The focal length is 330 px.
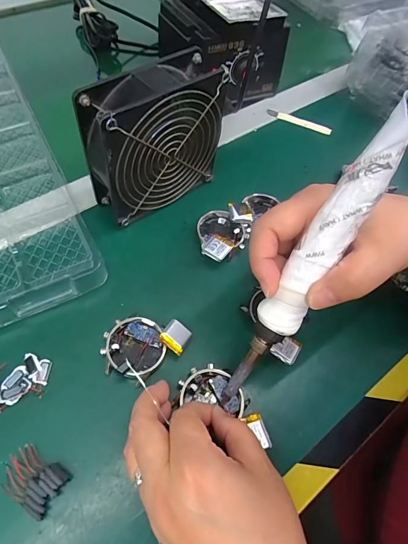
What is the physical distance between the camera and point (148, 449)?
7.21 inches

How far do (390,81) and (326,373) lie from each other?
391 millimetres

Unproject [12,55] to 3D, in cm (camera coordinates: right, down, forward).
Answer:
(-32.4, -36.4, 54.3)

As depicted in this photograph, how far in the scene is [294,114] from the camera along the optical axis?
44.7cm

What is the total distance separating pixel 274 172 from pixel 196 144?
0.449 ft

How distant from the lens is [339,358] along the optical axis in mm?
283

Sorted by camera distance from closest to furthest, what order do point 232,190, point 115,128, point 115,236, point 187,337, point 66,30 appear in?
point 115,128 < point 187,337 < point 115,236 < point 232,190 < point 66,30

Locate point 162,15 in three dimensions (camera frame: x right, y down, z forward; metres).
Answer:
(-0.057, -0.338, 0.439)

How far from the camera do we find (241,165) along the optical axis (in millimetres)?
399

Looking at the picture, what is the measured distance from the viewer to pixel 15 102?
401 mm

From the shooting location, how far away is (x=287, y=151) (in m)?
0.421

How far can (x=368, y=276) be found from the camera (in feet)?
0.584

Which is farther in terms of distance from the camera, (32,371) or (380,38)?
(380,38)

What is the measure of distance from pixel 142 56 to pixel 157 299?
43.0 cm

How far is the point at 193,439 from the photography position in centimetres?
17.9

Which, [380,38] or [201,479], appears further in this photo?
[380,38]

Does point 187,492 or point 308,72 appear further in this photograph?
point 308,72

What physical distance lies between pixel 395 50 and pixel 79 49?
1.566ft

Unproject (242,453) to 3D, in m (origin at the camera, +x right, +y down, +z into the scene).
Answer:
(0.022, 0.106, 0.195)

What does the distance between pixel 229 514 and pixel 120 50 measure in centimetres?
60.3

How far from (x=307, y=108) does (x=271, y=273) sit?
0.358 metres

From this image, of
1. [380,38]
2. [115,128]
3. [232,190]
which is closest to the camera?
[115,128]

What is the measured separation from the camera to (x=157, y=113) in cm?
24.4
